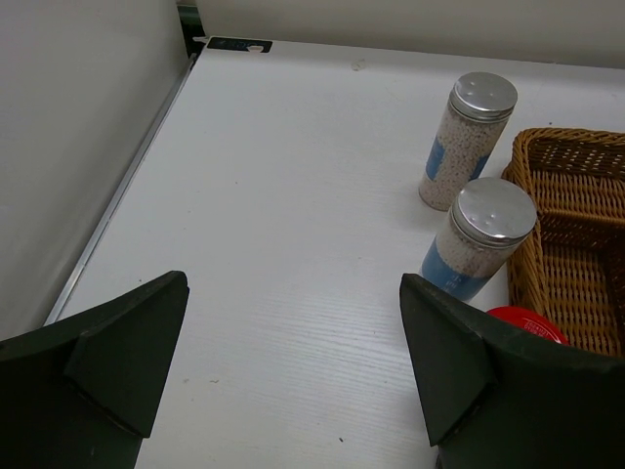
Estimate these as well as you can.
Q: Quick one: the point at (553, 58) nearer the lens than the point at (216, 156)? (yes/no)
A: no
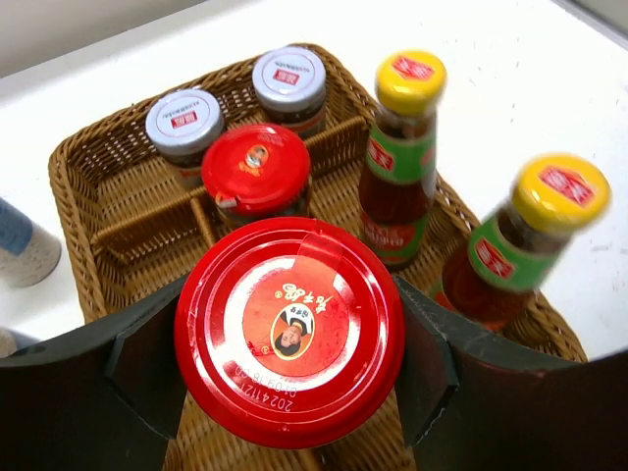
Q: Quick one: the point at (245, 209) nearer the lens than the point at (208, 321)? (yes/no)
A: no
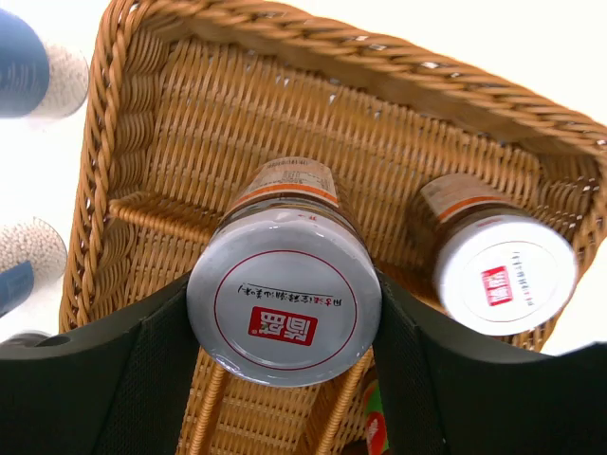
Q: Quick one: the point at (370, 132) nearer the lens than the point at (408, 303)? (yes/no)
A: no
